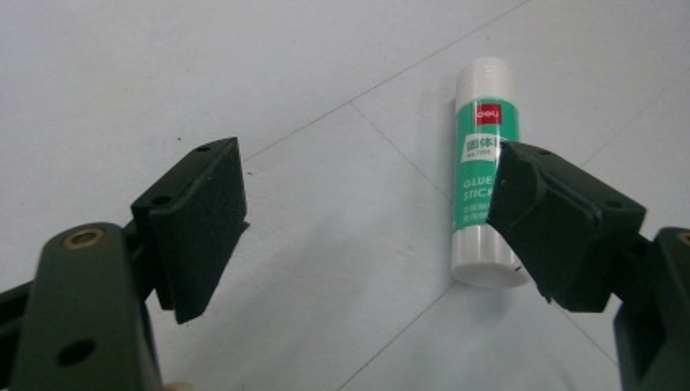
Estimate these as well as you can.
[request] How far would I have to move to get from the glue stick @ (x=482, y=163) to the point at (x=52, y=261) in a straight line? Give it in centimeters. Tell me briefly.
[reply] 12.4 cm
[request] Now find how far the point at (x=311, y=181) is from the point at (x=513, y=127). Give it in centimeters. Tell me briefly.
[reply] They're about 8.3 cm apart.
[request] How far is the point at (x=183, y=333) away from the point at (x=230, y=77)? Give it in centimeters. Tell me briefly.
[reply] They're about 11.9 cm apart.
[request] At what distance from the camera does the glue stick @ (x=482, y=163) appear? Give it in centimeters. Tell me briefly.
[reply] Looks like 12.9 cm.
